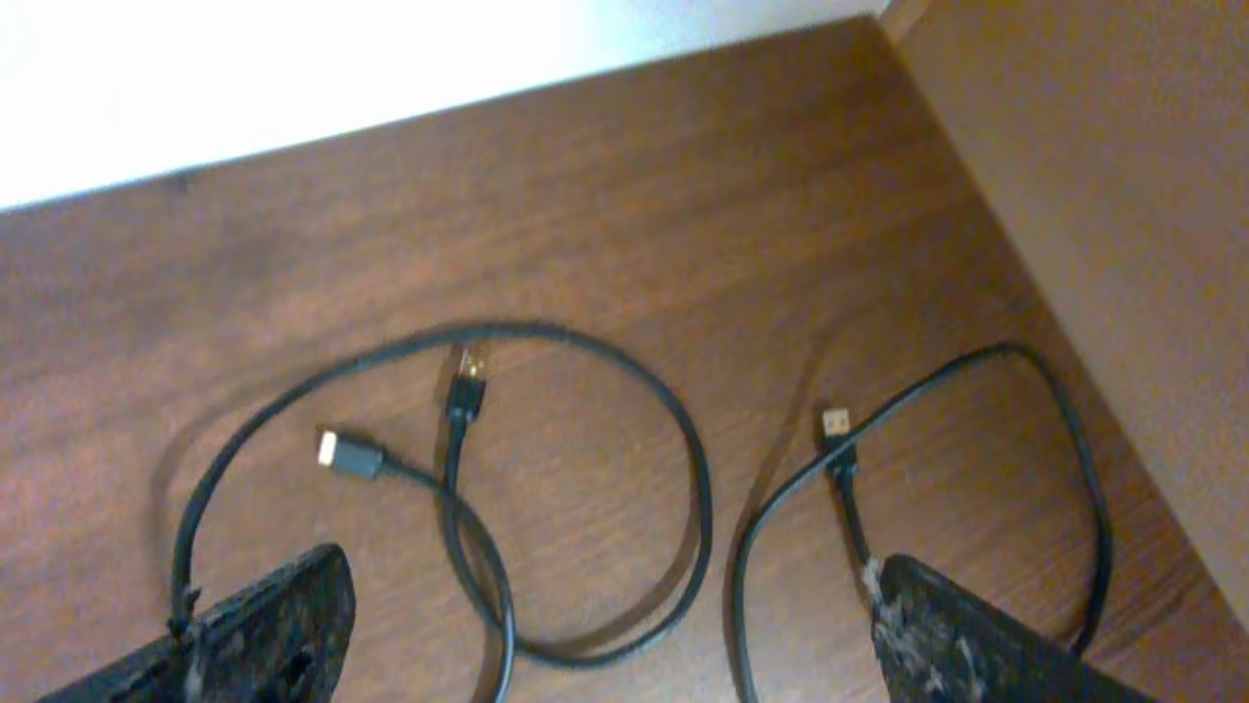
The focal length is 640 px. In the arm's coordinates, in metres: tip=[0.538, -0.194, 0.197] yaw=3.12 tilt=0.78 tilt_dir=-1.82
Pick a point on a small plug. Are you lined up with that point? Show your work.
Small plug: pixel (348, 455)
Spot straight below the gripper: (518, 572)
Error right in the picture: about -0.076 m
Error up in the picture: about 0.046 m
Picture right, in the arm's axes = (cos(yaw), sin(yaw)) = (cos(3.12), sin(3.12)) = (-1.000, 0.022)
Picture up, in the arm's axes = (-sin(yaw), cos(yaw)) = (-0.022, -1.000)
Move = error right * picture right + error up * picture up = -0.076 * (-1.000, 0.022) + 0.046 * (-0.022, -1.000) = (0.075, -0.048) m
Goal = tip + move = (0.538, -0.194) + (0.075, -0.048) = (0.613, -0.242) m
Distance to move = sqrt(0.075^2 + (-0.048)^2) = 0.089 m
Lined up (within 0.02 m)? 0.089 >= 0.02, so no
